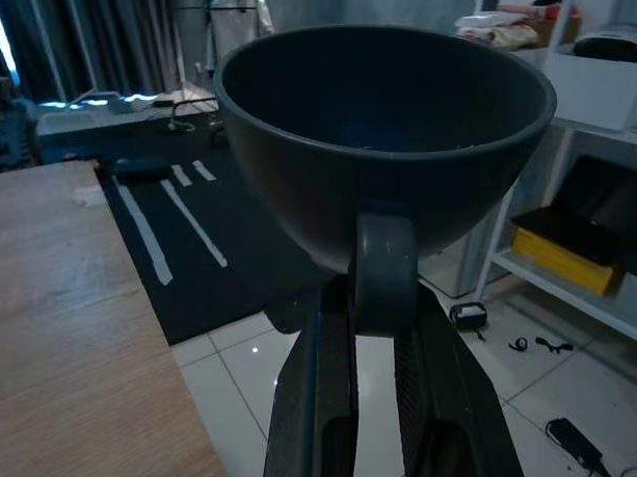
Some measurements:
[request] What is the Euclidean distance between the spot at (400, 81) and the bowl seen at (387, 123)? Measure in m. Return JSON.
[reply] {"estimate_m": 0.016}
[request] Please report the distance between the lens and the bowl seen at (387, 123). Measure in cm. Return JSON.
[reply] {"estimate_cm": 15.9}
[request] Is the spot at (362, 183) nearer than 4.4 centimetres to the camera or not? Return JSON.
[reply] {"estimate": false}
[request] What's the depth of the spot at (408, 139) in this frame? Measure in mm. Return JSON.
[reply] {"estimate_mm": 159}
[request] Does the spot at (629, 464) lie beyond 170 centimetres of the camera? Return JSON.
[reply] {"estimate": false}
